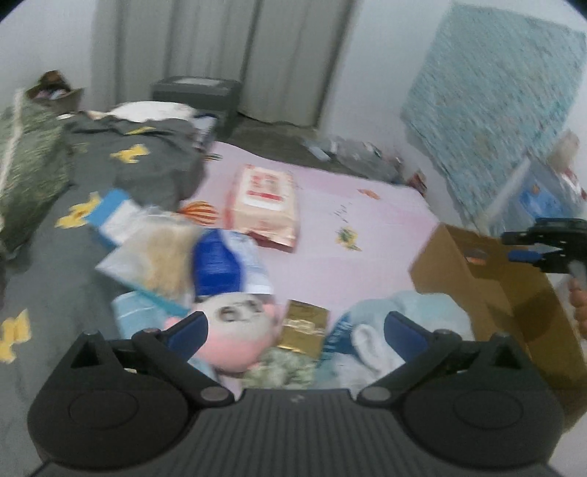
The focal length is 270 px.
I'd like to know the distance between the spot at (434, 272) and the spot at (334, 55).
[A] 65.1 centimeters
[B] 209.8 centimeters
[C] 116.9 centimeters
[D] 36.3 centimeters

B

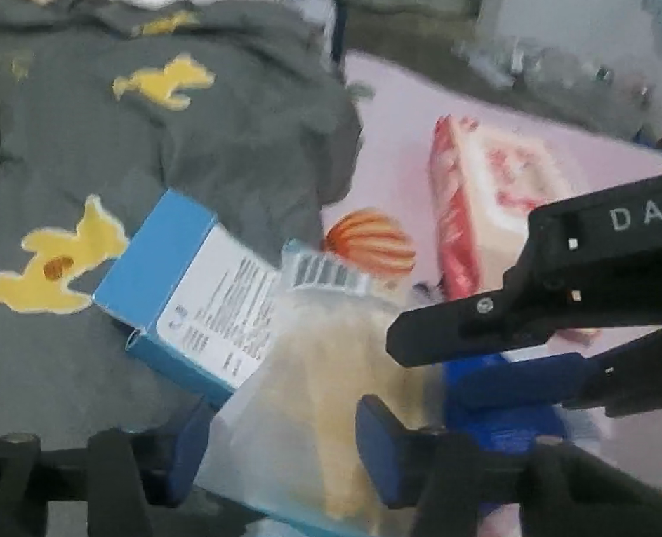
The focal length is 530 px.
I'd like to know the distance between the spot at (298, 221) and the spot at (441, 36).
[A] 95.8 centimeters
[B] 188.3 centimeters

B

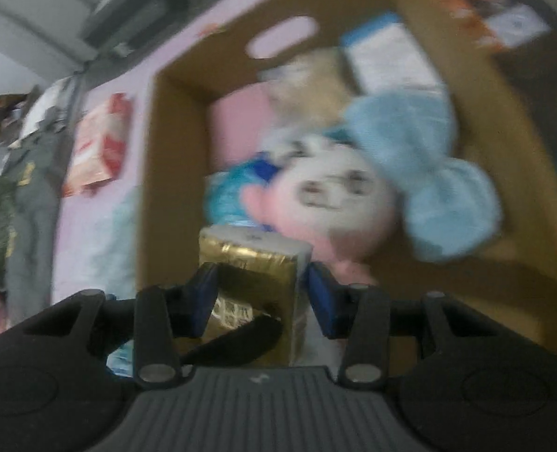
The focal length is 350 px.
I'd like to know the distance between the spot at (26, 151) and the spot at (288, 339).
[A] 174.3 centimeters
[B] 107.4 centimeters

B

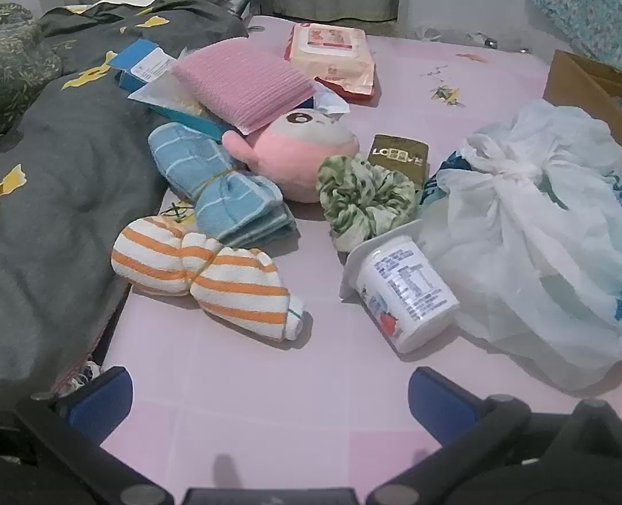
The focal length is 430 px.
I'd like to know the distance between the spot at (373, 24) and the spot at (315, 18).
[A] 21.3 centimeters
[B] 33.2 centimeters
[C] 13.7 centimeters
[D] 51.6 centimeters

B

